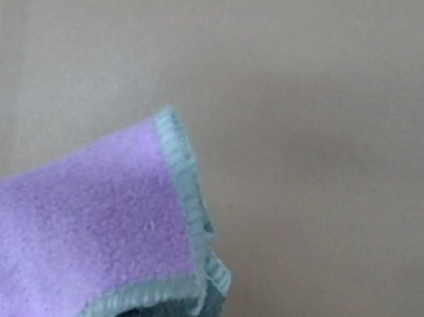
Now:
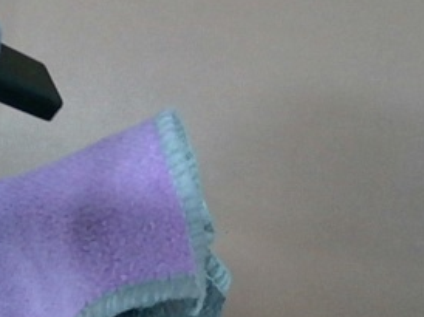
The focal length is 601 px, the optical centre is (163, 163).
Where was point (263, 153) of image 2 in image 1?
[263, 130]
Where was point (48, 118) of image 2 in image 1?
moved
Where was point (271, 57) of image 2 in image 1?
[269, 37]
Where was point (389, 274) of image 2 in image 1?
[384, 243]
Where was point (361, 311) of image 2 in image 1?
[358, 278]
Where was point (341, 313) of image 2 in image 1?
[339, 280]
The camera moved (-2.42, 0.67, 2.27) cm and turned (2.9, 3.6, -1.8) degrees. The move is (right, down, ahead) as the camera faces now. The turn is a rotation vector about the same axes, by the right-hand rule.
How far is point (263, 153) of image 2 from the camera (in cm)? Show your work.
Same point in image 1: (263, 130)
Lens distortion: small
Without the rotation = (263, 130) rotated by (-2.9, -3.6, 1.8) degrees = (225, 163)
Parallax in x = 225 - 263 = -38 px
Pixels from centre = 225 - 163 = 62 px
Depth = (focal length * move right - pixels from centre * move ahead) / parallax = (601 * (-2.42) - 62 * 2.27) / (-38) = (-1454.42 - 140.74) / (-38) = -1595.16 / (-38) = 42.0 cm
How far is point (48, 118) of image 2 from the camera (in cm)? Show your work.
Same point in image 1: it moved, so can't triangulate
Depth by eye: about 23.3 cm
